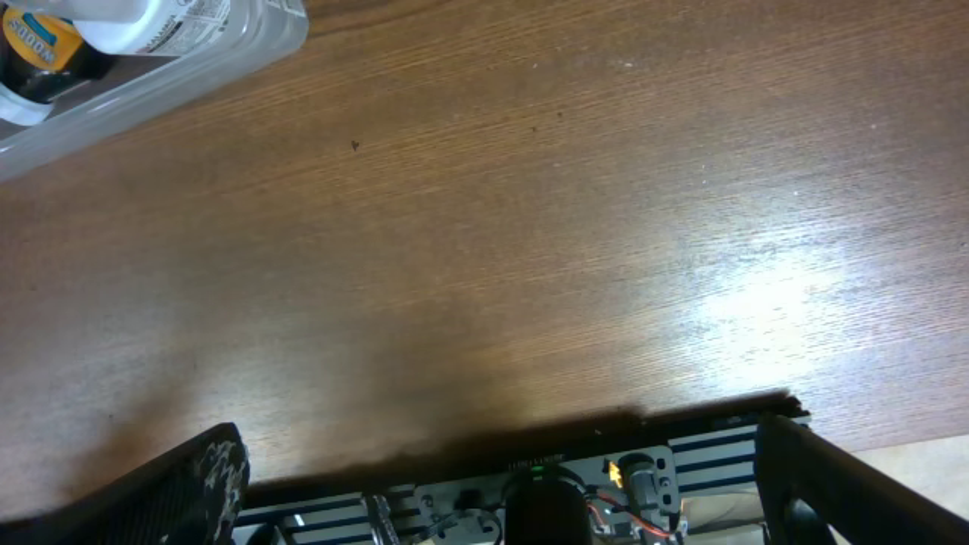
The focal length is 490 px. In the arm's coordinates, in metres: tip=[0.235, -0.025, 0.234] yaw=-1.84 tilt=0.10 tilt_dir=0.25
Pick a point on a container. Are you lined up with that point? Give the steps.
Container: at (267, 24)
Where the gripper would land: (500, 199)
Offset right in the image ≈ -0.115 m
Offset up in the image ≈ 0.097 m
Image right, in the arm's axes = (cos(yaw), sin(yaw)) = (cos(-1.84), sin(-1.84)) = (-0.266, -0.964)
Image up, in the arm's axes = (-sin(yaw), cos(yaw)) = (0.964, -0.266)
Move = offset right · image right + offset up · image up = -0.115 · (-0.266, -0.964) + 0.097 · (0.964, -0.266) = (0.124, 0.085) m
New position = tip + move = (0.235, -0.025) + (0.124, 0.085) = (0.359, 0.060) m
Length of the move = √(0.124² + 0.085²) = 0.150 m
Lined up (within 0.02 m)? 0.150 ≥ 0.02, so no
